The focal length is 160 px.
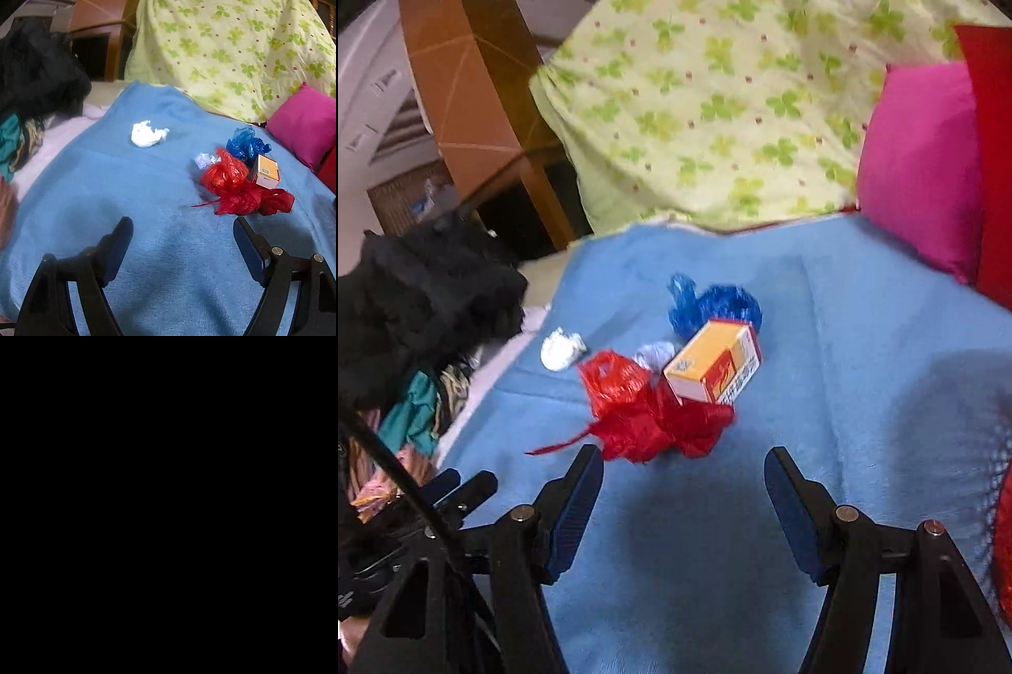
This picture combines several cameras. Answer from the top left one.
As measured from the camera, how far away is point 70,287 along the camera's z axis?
11.9 cm

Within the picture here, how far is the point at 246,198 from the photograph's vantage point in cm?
20.5

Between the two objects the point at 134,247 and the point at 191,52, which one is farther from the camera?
the point at 191,52

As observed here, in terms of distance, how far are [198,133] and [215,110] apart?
342mm

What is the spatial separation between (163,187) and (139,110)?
354mm

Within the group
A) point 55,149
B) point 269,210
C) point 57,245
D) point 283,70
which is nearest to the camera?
point 57,245

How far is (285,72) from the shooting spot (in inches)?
22.67

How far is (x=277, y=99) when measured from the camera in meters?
0.69

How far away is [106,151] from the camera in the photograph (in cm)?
30.6

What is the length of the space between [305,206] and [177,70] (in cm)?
79.8

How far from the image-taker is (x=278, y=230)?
197mm

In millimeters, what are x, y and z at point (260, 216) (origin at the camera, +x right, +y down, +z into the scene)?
(150, 78, 218)

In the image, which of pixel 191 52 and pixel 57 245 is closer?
pixel 57 245

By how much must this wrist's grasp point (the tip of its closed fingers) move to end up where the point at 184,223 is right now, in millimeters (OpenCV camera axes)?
(9, 30, 70)

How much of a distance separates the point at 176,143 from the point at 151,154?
83 mm

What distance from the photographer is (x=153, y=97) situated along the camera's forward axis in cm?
54.5

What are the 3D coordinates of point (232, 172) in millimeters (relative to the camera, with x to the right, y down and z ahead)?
(95, 7, 219)

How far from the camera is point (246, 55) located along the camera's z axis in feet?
2.29

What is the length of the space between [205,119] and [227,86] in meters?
0.40

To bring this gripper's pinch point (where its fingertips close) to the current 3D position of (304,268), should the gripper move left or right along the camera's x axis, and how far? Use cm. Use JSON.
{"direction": "right", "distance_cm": 5.6}

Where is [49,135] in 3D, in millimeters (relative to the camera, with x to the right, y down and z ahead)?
(-353, -101, 365)

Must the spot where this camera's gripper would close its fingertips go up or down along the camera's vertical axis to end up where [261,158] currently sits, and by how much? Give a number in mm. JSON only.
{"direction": "up", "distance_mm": 64}

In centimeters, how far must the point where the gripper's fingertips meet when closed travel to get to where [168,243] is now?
6.6

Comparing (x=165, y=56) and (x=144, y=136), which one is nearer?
(x=144, y=136)

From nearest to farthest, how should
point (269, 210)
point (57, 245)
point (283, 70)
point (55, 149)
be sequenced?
point (57, 245) → point (269, 210) → point (55, 149) → point (283, 70)

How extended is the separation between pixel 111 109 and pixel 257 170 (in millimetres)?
467

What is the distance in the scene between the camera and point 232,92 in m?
0.77
